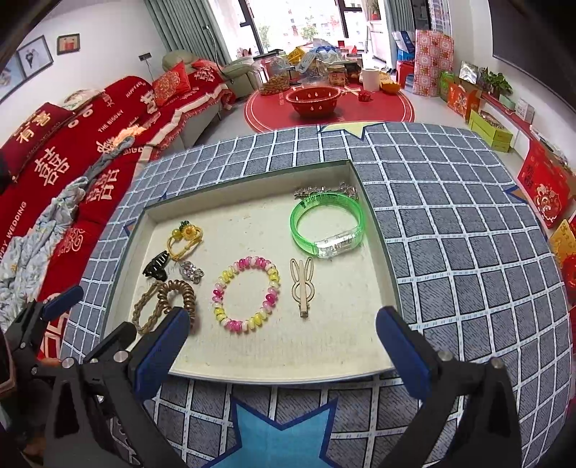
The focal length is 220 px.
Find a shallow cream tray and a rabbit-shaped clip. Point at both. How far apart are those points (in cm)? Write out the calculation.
Shallow cream tray: at (374, 232), depth ≈ 18.0 cm
Rabbit-shaped clip: at (303, 284), depth ≈ 18.9 cm
Difference in the image plane ≈ 7.7 cm
Depth difference = 18.9 − 18.0 = 0.9 cm
Straight-line distance = √(difference in the image plane² + depth difference²) = √(7.7² + 0.9²) = 7.8 cm
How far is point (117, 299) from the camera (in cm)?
20.6
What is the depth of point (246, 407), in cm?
14.3
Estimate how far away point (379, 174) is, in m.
0.25
